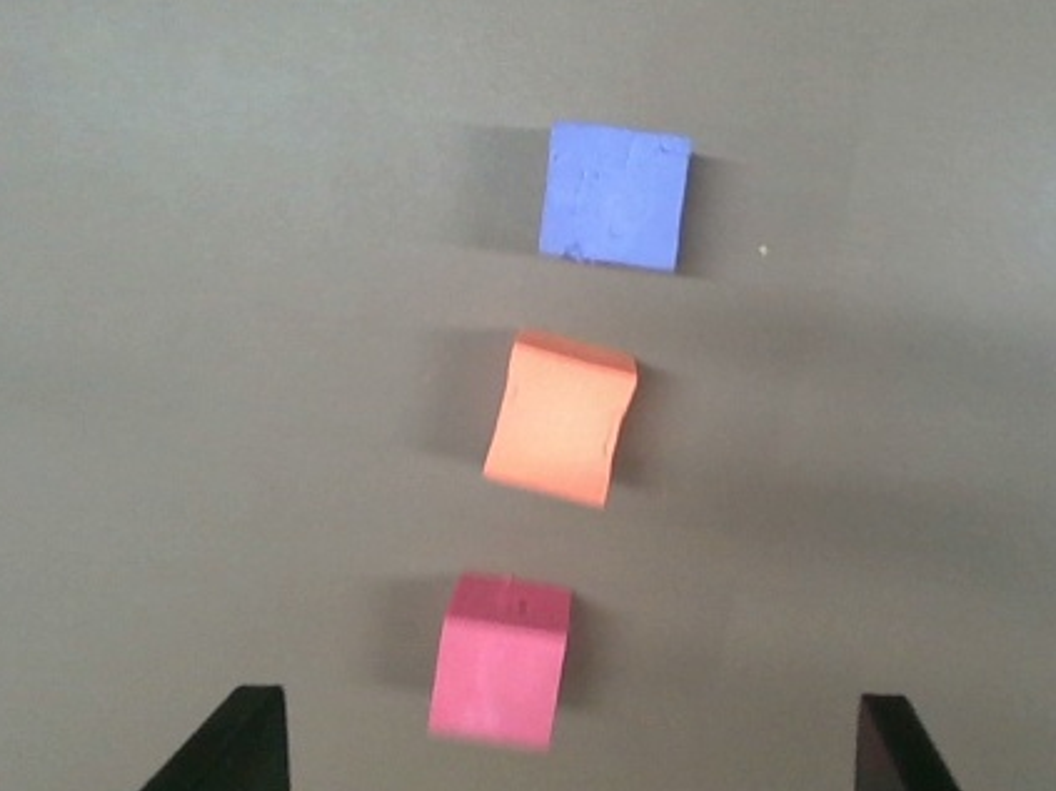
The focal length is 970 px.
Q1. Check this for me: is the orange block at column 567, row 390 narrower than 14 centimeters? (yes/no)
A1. yes

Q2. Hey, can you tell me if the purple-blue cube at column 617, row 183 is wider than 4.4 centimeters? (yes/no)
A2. yes

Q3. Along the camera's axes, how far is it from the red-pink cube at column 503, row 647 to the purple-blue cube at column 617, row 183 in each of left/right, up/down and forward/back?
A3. right 5.6 centimeters, then up 21.6 centimeters, then back 3.8 centimeters

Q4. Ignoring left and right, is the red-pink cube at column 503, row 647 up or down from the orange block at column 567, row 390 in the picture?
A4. down

